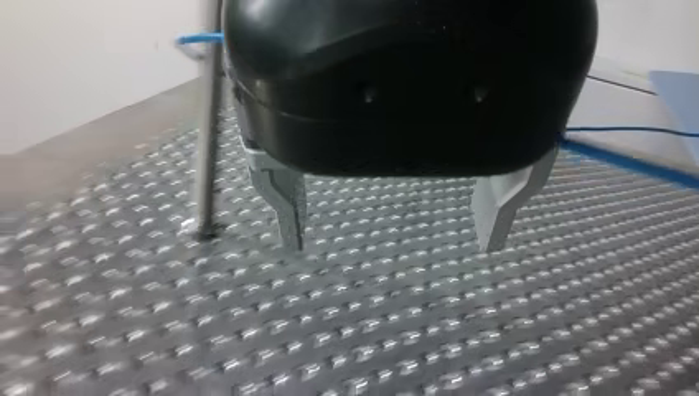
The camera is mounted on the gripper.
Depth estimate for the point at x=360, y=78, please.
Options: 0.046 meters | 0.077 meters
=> 0.077 meters
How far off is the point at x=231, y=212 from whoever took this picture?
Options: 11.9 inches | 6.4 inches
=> 11.9 inches
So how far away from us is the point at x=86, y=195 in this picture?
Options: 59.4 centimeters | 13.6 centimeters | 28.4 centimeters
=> 28.4 centimeters
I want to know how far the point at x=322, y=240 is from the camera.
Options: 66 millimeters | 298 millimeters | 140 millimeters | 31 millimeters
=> 298 millimeters
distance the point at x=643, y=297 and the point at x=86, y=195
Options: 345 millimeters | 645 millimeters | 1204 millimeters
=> 345 millimeters
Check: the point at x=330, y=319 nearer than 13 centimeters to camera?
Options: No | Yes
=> No
